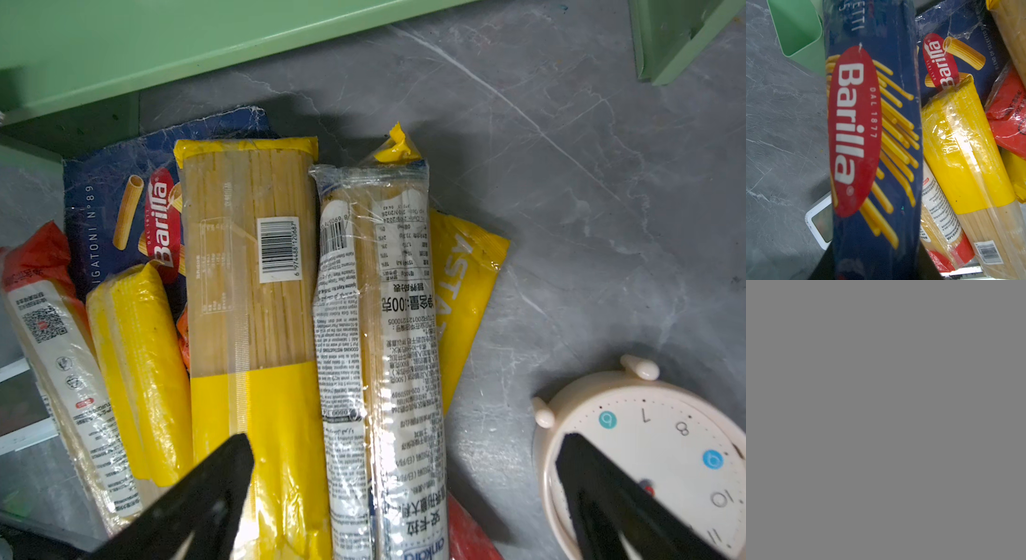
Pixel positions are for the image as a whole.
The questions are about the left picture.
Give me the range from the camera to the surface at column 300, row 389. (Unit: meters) about 0.189 meters
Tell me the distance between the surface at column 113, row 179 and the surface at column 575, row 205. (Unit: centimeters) about 37.8 centimeters
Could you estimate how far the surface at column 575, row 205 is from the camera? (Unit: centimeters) about 22.4 centimeters
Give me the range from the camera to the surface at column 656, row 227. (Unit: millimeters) about 207 millimeters
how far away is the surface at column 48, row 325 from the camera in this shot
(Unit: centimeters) about 26.5 centimeters
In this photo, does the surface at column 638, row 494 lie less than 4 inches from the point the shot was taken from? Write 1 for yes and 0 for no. 1
